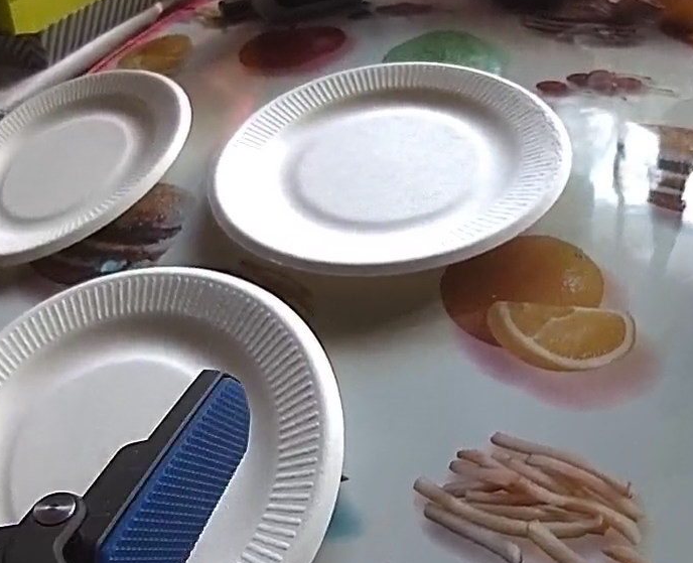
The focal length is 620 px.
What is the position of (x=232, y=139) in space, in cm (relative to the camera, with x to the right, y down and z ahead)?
(-6.2, -7.2, 31.8)

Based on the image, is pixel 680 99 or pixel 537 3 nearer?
pixel 680 99

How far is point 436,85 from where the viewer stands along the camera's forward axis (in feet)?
1.106

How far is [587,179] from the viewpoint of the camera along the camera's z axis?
281 mm

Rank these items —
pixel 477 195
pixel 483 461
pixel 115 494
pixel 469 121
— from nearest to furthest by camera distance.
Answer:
pixel 115 494
pixel 483 461
pixel 477 195
pixel 469 121

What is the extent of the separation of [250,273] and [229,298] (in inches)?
1.09

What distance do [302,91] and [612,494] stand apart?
27.1 centimetres

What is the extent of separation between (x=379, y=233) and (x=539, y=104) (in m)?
0.116

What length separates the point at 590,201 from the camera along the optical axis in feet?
0.880

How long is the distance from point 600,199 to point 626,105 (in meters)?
0.100

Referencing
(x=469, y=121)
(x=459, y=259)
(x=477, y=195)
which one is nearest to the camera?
(x=459, y=259)

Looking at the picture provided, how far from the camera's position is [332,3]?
0.482 m

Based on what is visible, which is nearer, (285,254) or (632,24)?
(285,254)

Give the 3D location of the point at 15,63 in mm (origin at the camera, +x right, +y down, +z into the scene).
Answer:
(-346, -196, 535)

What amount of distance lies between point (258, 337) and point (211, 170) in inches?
4.34

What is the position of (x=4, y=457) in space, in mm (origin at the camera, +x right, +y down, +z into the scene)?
(-138, 72, 212)

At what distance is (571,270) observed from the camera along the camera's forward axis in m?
0.240

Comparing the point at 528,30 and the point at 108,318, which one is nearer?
the point at 108,318

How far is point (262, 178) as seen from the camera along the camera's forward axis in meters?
0.302

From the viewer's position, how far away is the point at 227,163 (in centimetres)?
30.6

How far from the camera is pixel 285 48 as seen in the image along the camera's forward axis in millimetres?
444

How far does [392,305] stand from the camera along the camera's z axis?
24.2cm

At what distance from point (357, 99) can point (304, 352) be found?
181mm
